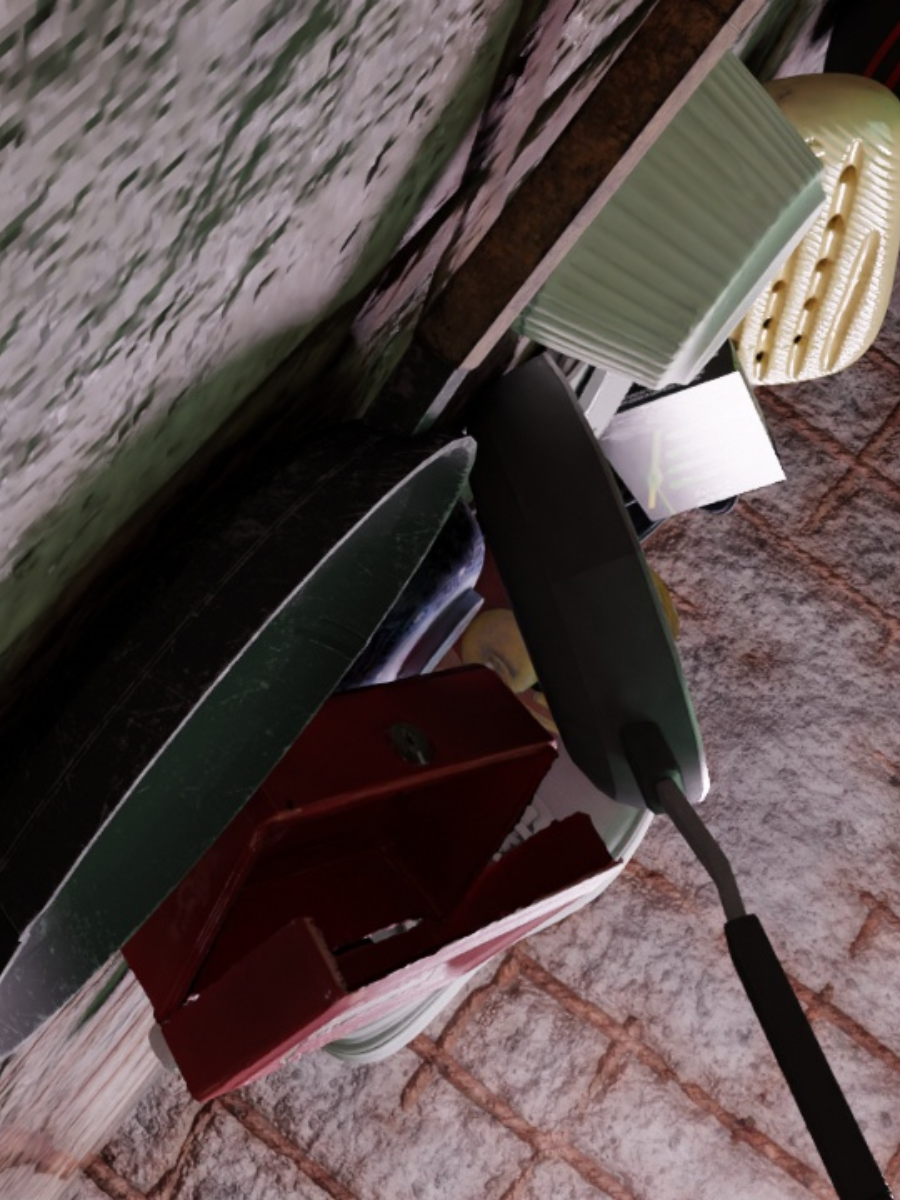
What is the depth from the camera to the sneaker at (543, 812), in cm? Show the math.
Edges: (583, 776), (351, 1067)
Physical span across the line of sight ≈ 20.3 cm
Apparent span = √((583 - 351)² + (1067 - 776)²) = 372 px
Focal length ≈ 1530 px
Distance from the camera = focal length · physical span / apparent span = 1530 · 20.3 / 372 = 83.5 cm
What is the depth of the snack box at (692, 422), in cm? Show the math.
Edges: (620, 481), (760, 410)
Physical span across the line of sight ≈ 8.4 cm
Apparent span = √((760 - 620)² + (481 - 410)²) = 157 px
Distance from the camera = focal length · physical span / apparent span = 1530 · 8.4 / 157 = 81.9 cm
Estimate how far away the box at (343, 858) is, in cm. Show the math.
Edges: (143, 991), (556, 743)
Physical span across the line of sight ≈ 18.6 cm
Apparent span = √((556 - 143)² + (991 - 743)²) = 482 px
Distance from the camera = focal length · physical span / apparent span = 1530 · 18.6 / 482 = 59.0 cm
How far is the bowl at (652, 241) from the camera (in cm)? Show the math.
Edges: (770, 95), (563, 355)
Physical span across the line of sight ≈ 11.1 cm
Apparent span = √((770 - 563)² + (355 - 95)²) = 332 px
Distance from the camera = focal length · physical span / apparent span = 1530 · 11.1 / 332 = 51.2 cm
